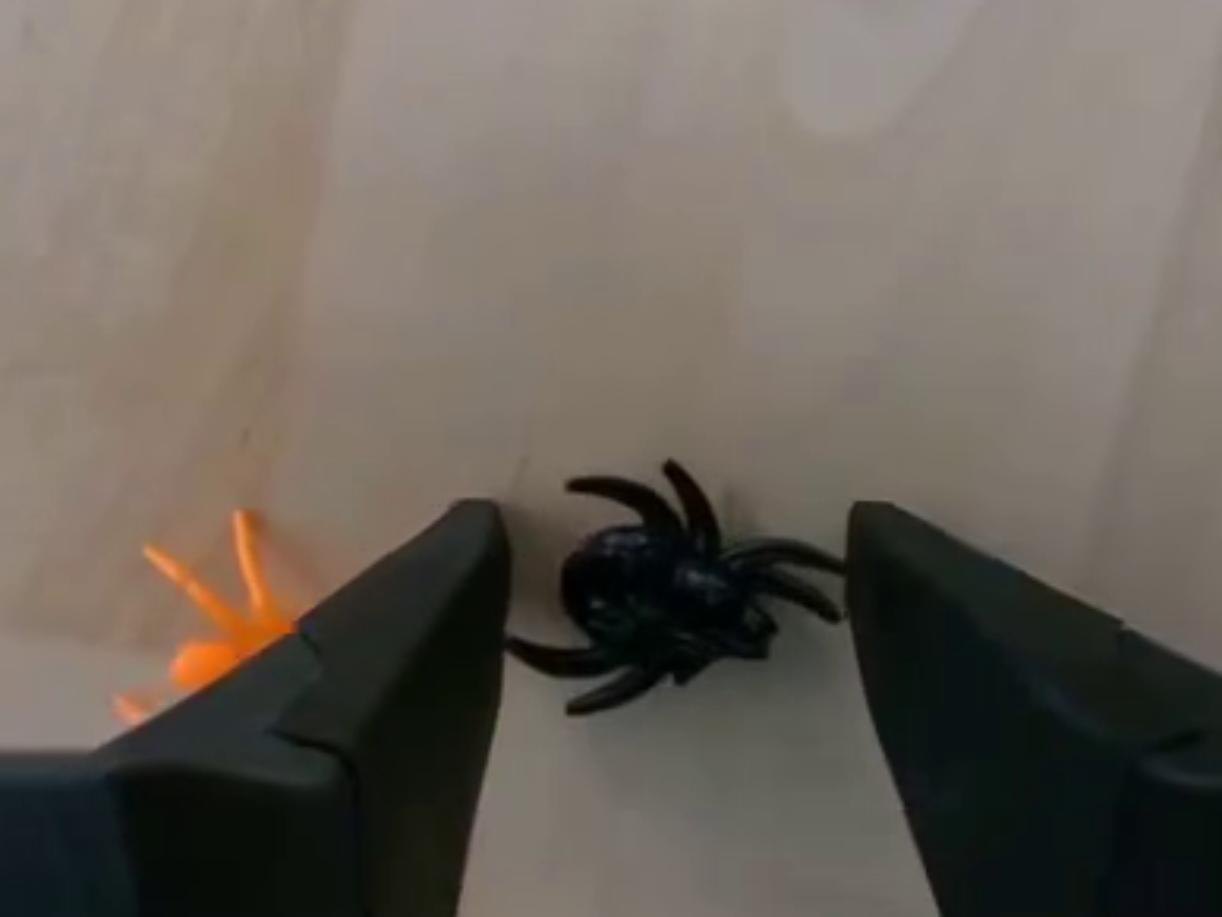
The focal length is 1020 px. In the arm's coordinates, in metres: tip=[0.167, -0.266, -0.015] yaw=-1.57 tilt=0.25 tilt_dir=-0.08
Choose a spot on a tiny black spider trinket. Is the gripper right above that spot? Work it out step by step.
Tiny black spider trinket: pixel (666, 600)
Spot straight below the gripper: (693, 554)
Offset right in the picture ≈ -0.003 m
Offset up in the picture ≈ -0.004 m
Picture right, in the arm's axes = (cos(yaw), sin(yaw)) = (cos(-1.57), sin(-1.57)) = (0.001, -1.000)
Picture up, in the arm's axes = (-sin(yaw), cos(yaw)) = (1.000, 0.001)
Move = offset right × picture right + offset up × picture up = -0.003 × (0.001, -1.000) + (-0.004) × (1.000, 0.001) = (-0.004, 0.003) m
Goal = tip + move = (0.167, -0.266) + (-0.004, 0.003) = (0.163, -0.263) m
Distance to move = √((-0.004)² + 0.003²) = 0.005 m
Lined up (within 0.02 m)? 0.005 < 0.02, so yes
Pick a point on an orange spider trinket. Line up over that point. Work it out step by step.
Orange spider trinket: pixel (209, 634)
Spot straight below the gripper: (693, 554)
Offset right in the picture ≈ -0.052 m
Offset up in the picture ≈ -0.008 m
Picture right, in the arm's axes = (cos(yaw), sin(yaw)) = (cos(-1.57), sin(-1.57)) = (0.001, -1.000)
Picture up, in the arm's axes = (-sin(yaw), cos(yaw)) = (1.000, 0.001)
Move = offset right × picture right + offset up × picture up = -0.052 × (0.001, -1.000) + (-0.008) × (1.000, 0.001) = (-0.008, 0.052) m
Goal = tip + move = (0.167, -0.266) + (-0.008, 0.052) = (0.159, -0.214) m
Distance to move = √((-0.008)² + 0.052²) = 0.053 m
Already lined up (within 0.02 m)? 0.053 ≥ 0.02, so no
